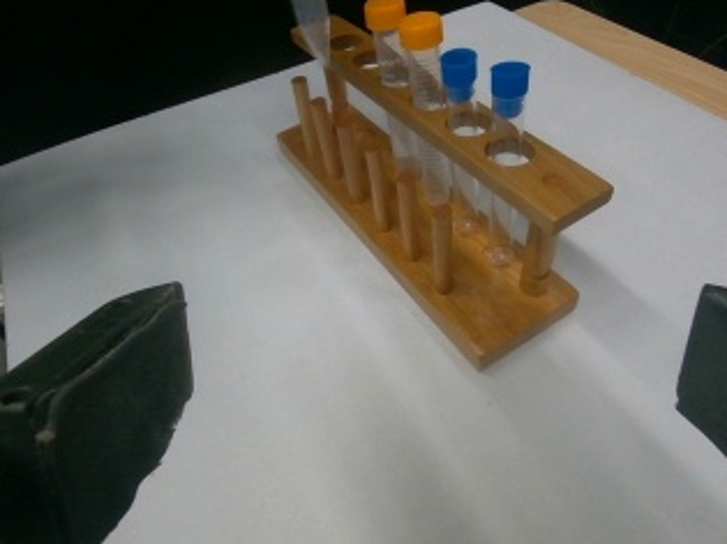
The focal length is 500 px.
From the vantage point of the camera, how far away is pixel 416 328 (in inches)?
10.74

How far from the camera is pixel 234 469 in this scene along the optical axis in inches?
9.19

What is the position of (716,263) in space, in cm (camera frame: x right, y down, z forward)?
(20.2, -0.5, 27.7)

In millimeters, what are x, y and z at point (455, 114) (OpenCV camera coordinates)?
(45, -76, 241)

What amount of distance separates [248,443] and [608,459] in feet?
0.54

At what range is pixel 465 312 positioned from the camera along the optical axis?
10.16 inches

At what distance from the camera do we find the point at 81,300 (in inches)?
12.42

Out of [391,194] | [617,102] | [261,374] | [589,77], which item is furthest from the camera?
[589,77]

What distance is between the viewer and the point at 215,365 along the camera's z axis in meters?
0.27

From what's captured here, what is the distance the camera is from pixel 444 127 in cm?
24.7

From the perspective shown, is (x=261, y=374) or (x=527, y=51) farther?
(x=527, y=51)

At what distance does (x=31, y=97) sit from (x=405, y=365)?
2.802ft

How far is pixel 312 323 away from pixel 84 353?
0.721 ft

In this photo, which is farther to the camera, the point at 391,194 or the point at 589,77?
the point at 589,77

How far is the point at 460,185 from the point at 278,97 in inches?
9.29

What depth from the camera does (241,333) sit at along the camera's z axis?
0.28 m

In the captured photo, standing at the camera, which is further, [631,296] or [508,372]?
[631,296]

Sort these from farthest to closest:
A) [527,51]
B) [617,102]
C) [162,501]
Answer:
[527,51], [617,102], [162,501]

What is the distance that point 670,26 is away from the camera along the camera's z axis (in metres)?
1.31

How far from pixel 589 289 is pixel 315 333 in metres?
0.15

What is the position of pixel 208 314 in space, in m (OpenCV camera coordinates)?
(-0.090, 0.025, 0.296)

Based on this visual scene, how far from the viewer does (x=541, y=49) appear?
45.9 centimetres

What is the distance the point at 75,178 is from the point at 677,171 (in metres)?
0.45
